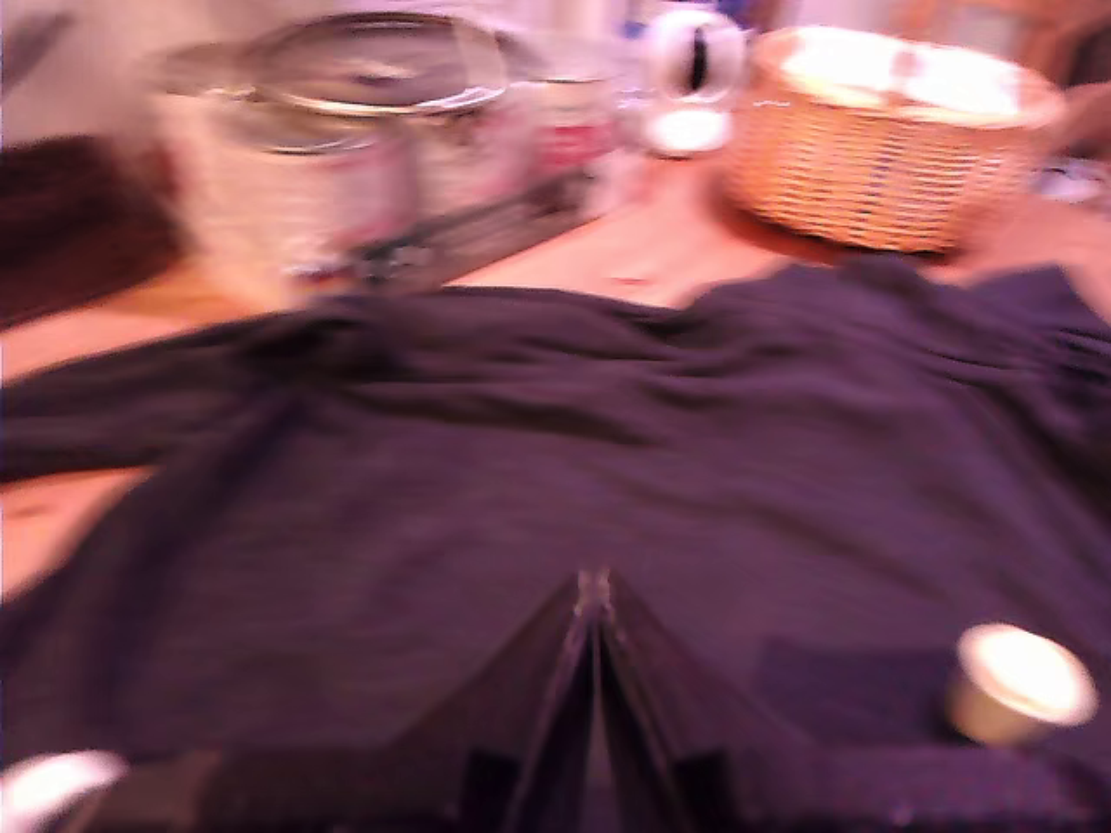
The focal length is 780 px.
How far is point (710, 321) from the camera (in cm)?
47.7
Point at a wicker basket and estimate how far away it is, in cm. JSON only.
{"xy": [886, 148], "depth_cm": 55.0}
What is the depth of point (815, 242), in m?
0.63
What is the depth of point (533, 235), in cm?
59.5
